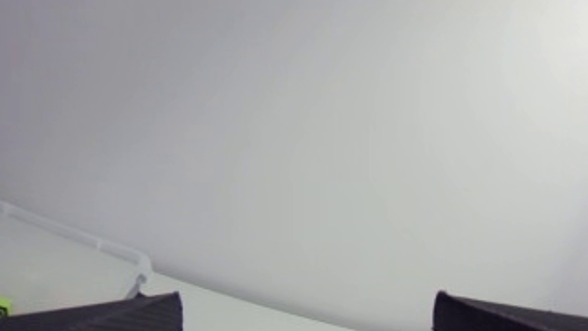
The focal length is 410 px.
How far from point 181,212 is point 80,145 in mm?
232

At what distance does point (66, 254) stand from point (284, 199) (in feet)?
1.18

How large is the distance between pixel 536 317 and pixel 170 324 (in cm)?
7.6

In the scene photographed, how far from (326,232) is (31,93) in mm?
618

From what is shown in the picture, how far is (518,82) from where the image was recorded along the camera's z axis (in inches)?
23.49

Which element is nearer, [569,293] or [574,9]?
[574,9]

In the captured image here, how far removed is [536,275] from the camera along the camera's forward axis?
2.168 ft

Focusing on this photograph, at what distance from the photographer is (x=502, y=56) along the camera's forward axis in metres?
0.59

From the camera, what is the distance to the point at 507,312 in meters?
0.07

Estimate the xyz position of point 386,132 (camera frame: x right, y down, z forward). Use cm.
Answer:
(14.4, -5.2, 63.6)

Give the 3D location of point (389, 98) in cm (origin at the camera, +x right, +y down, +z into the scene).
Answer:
(14.8, -10.6, 62.4)

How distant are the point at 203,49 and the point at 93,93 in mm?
219

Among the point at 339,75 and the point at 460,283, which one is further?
the point at 460,283

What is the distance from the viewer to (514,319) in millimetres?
64

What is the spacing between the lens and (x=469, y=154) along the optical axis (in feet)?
2.06

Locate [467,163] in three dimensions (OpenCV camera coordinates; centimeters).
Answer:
(28.3, -0.6, 63.3)

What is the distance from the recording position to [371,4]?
1.955 ft

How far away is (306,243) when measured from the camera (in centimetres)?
68.4

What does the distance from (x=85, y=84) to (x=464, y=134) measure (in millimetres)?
651

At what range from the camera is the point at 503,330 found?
6.6 centimetres

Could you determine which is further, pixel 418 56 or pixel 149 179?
pixel 149 179
